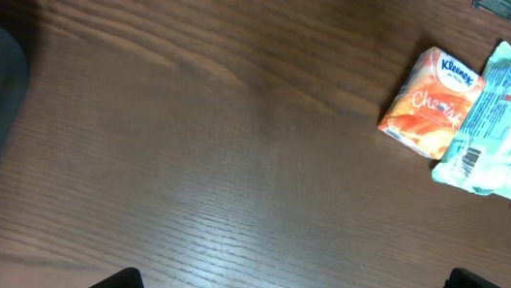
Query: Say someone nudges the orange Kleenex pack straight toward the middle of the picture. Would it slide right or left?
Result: Left.
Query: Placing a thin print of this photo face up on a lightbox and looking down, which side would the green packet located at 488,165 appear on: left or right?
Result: Right.
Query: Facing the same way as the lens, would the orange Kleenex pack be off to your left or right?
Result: Right.
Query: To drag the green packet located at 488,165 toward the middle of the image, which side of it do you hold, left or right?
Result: Left.
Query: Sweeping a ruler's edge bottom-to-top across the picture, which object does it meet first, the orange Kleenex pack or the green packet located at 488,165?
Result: The green packet.
